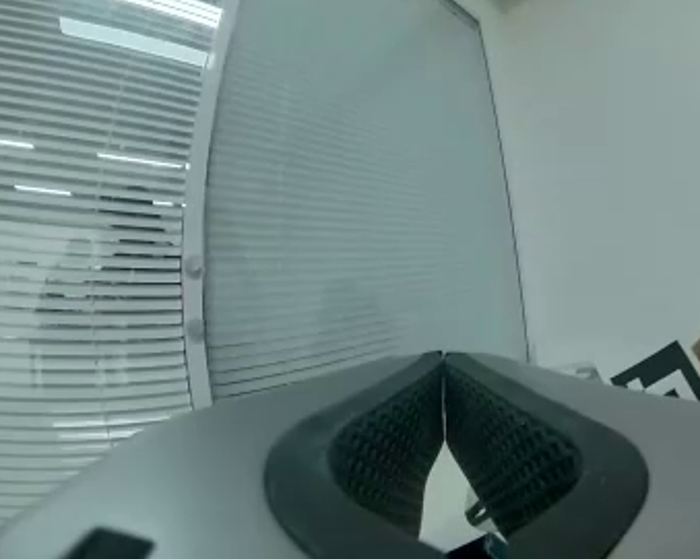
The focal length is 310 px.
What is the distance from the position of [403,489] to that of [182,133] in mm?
683

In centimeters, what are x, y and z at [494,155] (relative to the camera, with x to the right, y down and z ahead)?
(56.5, -49.0, 107.7)

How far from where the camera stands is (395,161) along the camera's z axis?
0.835m

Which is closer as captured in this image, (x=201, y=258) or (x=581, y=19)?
(x=201, y=258)

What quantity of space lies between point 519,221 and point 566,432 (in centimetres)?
122.3

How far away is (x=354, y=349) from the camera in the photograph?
2.463ft

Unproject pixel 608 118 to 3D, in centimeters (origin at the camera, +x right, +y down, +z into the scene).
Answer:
(92.4, -56.8, 77.1)

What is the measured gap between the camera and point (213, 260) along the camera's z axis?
608 millimetres

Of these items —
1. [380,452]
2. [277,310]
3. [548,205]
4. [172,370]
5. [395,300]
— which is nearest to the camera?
[380,452]

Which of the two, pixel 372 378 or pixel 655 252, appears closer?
pixel 372 378

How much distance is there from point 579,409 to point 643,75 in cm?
133.6

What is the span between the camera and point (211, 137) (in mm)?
601

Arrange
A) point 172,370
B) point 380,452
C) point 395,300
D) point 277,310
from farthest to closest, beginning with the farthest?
point 395,300 > point 277,310 > point 172,370 > point 380,452

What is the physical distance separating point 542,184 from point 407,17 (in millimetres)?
853

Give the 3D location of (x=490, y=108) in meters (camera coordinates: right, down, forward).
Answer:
(0.569, -0.722, 1.084)

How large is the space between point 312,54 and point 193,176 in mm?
452

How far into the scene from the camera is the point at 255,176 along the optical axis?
2.131 feet

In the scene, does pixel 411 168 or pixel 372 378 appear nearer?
pixel 372 378

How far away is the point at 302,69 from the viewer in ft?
2.284

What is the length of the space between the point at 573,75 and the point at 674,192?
627mm

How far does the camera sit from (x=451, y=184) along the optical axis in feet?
3.103

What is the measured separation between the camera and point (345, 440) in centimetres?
7.4

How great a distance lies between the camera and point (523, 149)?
1.074m
